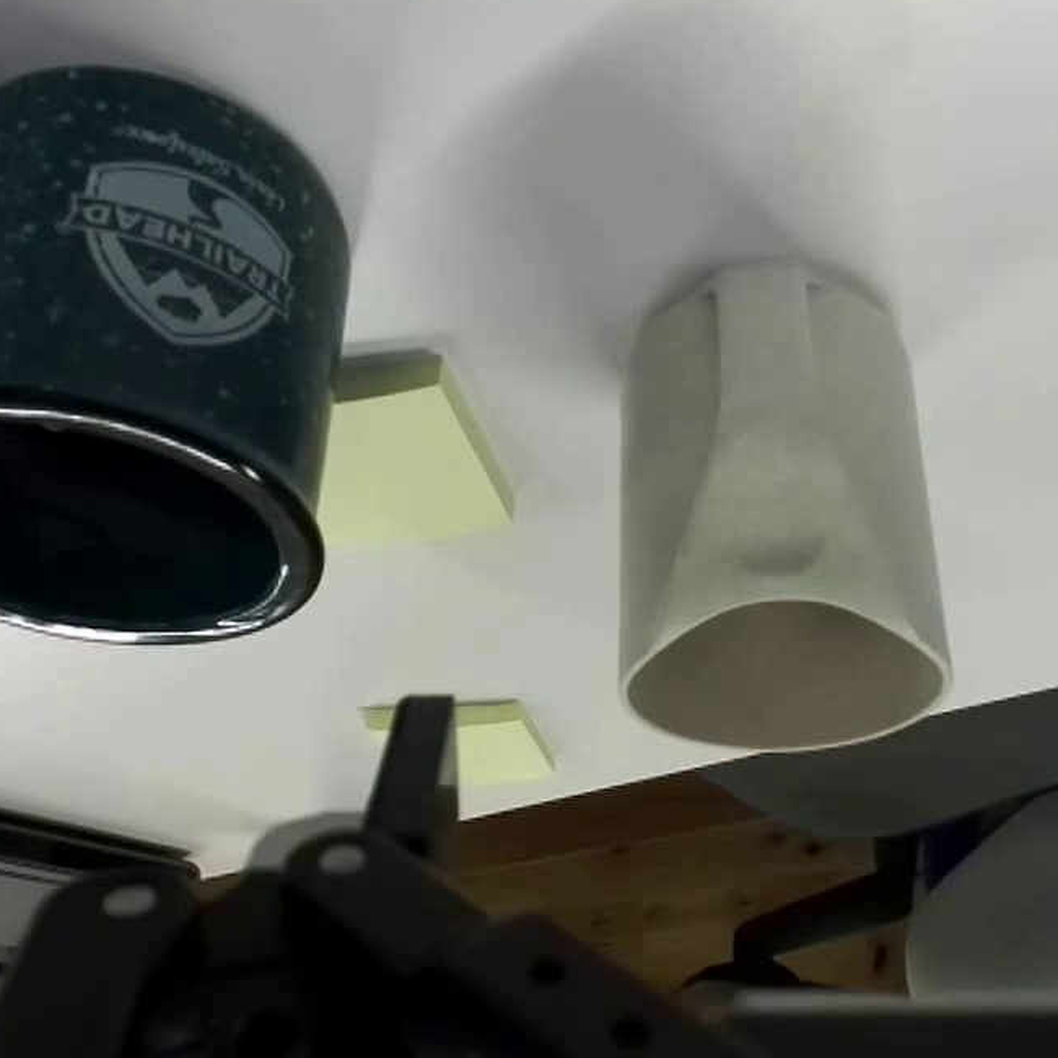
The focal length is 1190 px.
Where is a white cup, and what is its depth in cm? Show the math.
Location: (786, 650)
Edge pixels: (784, 262), (784, 749)
Apparent size = 749 - 262 = 487 px
Physical size ~ 12.9 cm
Depth = focal length * physical size / apparent size = 1190 * 12.9 / 487 = 31.5 cm
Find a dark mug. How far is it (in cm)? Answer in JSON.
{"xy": [64, 410], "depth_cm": 21.2}
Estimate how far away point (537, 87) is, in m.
0.257
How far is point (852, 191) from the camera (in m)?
0.282
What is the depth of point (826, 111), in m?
0.262
